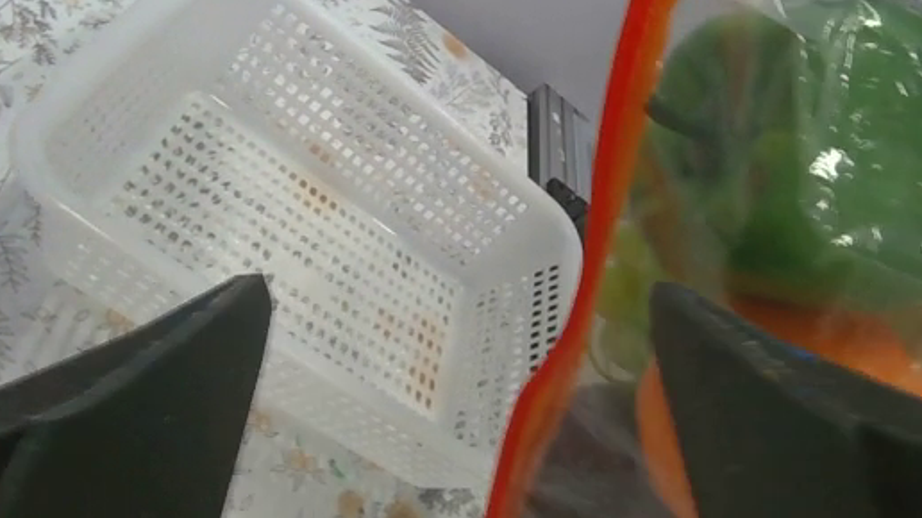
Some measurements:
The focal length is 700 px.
Question: After a 4 cm push forward along its pointing axis, is the end effector still shy of the bag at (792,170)?
Answer: Nope.

Question: how far left or right do the fingers have to go to be in line with the bag
Give it in cm. Roughly is fine.
Answer: Right: 7 cm.

Question: Is the gap between the fingertips and the basket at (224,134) smaller than 90 cm?
Answer: Yep.

